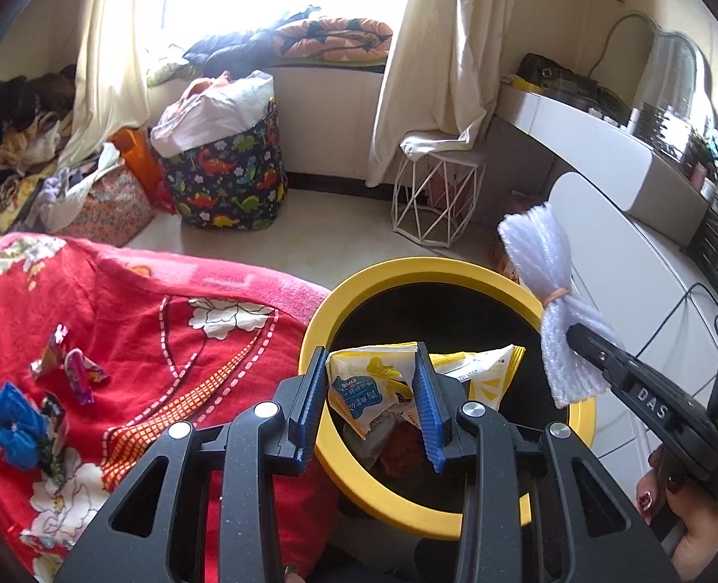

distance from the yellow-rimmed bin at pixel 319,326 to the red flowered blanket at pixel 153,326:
6.2 in
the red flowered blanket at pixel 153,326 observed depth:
8.6 in
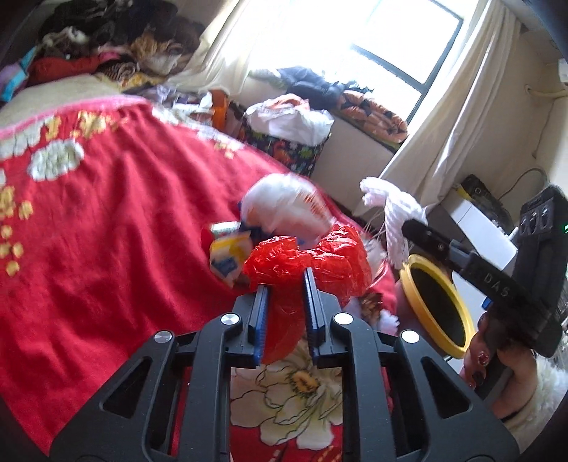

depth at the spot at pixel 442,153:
39.1 in
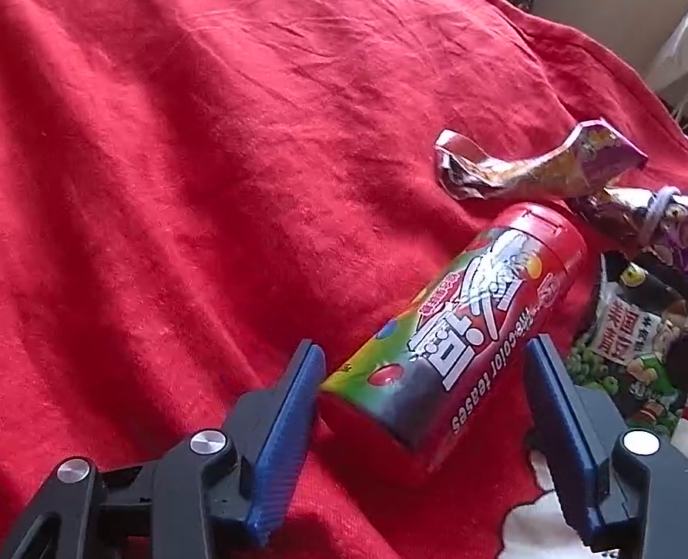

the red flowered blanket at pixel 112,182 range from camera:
4.8 in
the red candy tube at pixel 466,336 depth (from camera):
4.3 in
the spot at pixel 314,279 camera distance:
5.2 in
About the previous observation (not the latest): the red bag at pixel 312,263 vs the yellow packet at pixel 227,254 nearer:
the red bag
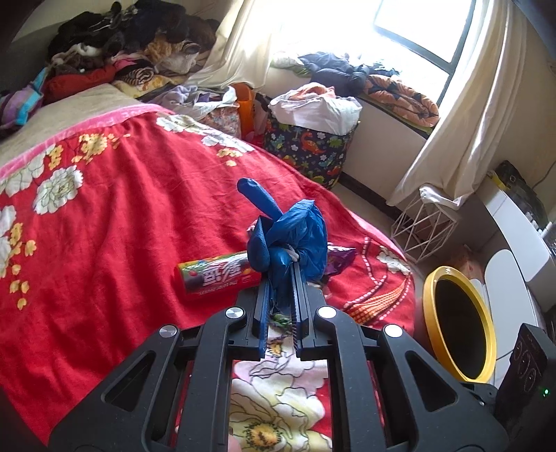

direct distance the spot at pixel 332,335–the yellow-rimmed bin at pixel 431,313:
11.3 in
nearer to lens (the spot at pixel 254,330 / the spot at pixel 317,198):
the spot at pixel 254,330
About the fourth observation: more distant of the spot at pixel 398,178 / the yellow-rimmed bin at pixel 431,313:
the spot at pixel 398,178
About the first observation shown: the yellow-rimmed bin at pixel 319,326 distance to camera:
9.0 in
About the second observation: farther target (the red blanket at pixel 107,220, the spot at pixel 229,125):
the spot at pixel 229,125
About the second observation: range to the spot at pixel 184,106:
39.7 in
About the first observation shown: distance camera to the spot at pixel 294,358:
9.4 in
